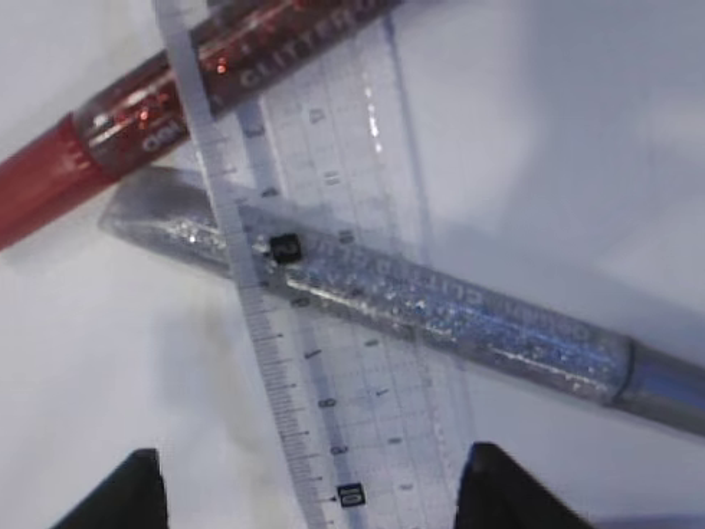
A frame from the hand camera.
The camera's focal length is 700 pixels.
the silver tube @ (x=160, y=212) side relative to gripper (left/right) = Left.
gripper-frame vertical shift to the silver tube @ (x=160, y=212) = 3.9 centimeters up.
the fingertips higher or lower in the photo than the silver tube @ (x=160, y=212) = Lower.
